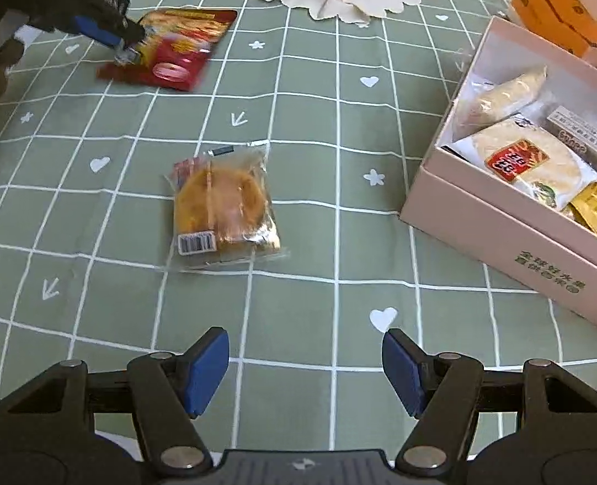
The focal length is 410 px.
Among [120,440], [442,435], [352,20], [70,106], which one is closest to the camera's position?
[442,435]

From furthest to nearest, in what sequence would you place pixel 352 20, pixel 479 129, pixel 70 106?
pixel 352 20
pixel 70 106
pixel 479 129

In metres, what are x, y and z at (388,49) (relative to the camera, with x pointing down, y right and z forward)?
(-0.180, 0.084, 0.347)

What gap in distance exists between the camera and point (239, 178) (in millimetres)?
240

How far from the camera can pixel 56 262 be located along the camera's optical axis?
0.744 feet

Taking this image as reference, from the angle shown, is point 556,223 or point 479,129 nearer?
point 556,223

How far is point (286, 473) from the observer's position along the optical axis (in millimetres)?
54

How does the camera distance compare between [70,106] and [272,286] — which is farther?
[70,106]

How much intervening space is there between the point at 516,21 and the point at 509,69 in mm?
146

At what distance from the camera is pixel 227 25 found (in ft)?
1.141

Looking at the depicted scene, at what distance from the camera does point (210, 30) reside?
33.1cm

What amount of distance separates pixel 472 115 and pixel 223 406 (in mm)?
248

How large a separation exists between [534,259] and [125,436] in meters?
0.242

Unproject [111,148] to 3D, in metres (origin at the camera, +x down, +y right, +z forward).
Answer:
(-0.069, -0.138, 0.274)

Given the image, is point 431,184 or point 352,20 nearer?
point 431,184

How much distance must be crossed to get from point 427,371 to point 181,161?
213 millimetres

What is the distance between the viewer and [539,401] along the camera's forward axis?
0.216 ft

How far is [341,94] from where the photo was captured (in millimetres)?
310

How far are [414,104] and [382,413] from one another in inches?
9.30

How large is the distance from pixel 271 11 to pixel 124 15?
171 millimetres

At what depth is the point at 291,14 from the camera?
1.208 ft

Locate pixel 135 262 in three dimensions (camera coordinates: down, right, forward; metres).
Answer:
(0.012, -0.097, 0.231)

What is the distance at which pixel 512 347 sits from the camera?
215mm
